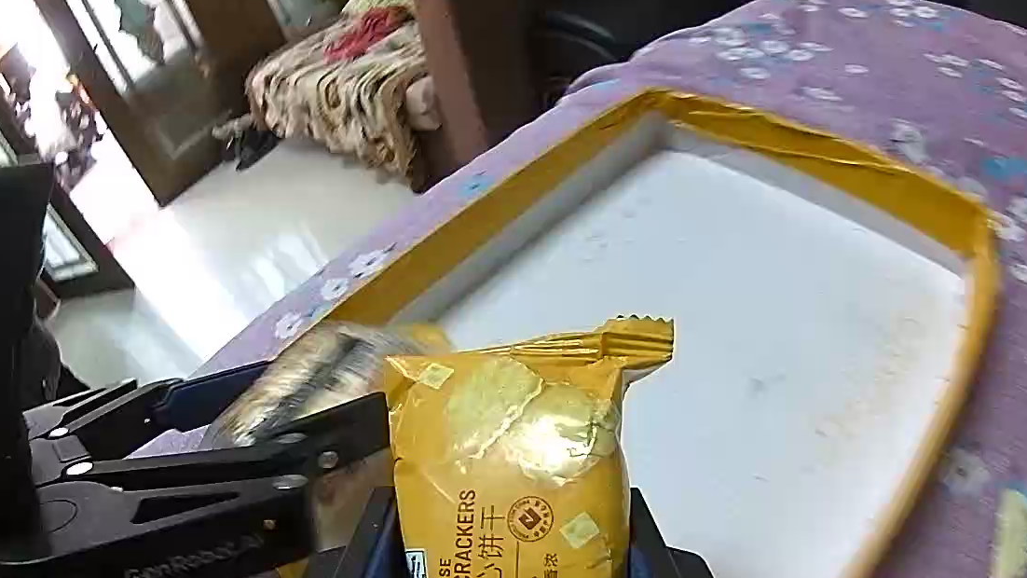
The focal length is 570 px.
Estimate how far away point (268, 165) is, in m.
2.441
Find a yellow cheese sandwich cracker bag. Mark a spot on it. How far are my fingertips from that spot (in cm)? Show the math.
Where the fingertips would meet: pixel (507, 511), depth ~ 12.9 cm
Yellow cheese sandwich cracker bag: pixel (514, 496), depth ~ 9.0 cm
Forward = object depth - fingertip depth = 9.0 - 12.9 = -3.9 cm
Right of the fingertips ~ 0.1 cm
Down from the fingertips ~ -1.4 cm
Distance = sqrt(forward**2 + right**2 + down**2) = sqrt((-3.9)**2 + 0.1**2 + (-1.4)**2) = 4.1 cm
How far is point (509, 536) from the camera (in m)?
0.088
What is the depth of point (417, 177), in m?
1.744
